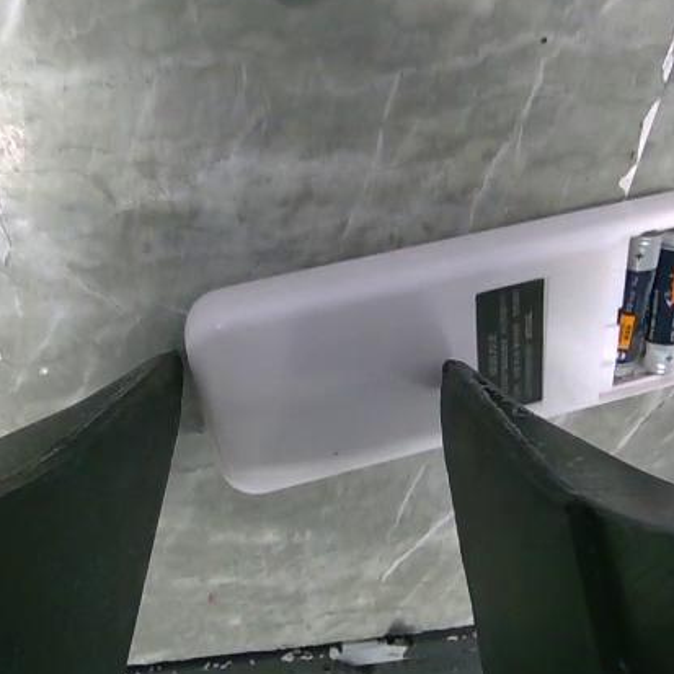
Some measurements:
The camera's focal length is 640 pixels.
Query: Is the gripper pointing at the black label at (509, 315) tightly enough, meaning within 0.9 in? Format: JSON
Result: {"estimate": false}
